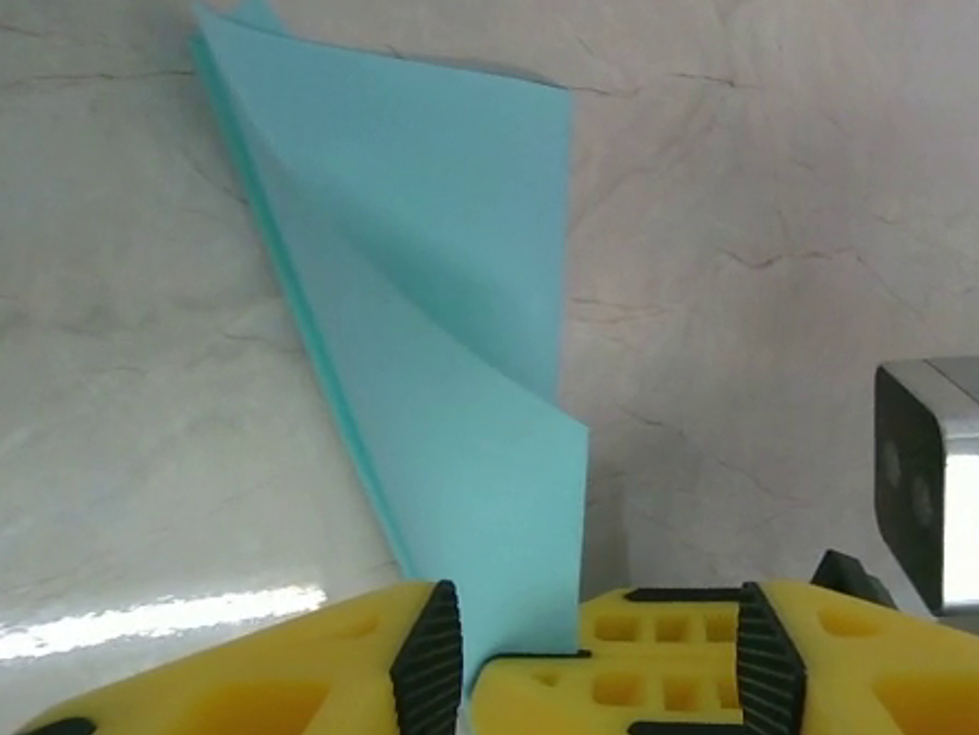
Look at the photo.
Must the end effector translate rightward to align with the teal paper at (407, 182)?
no
Along the gripper's pointing direction, how far is the fingertip plane from the teal paper (centimeters)? Tell me briefly.
Looks like 9.2 centimeters.
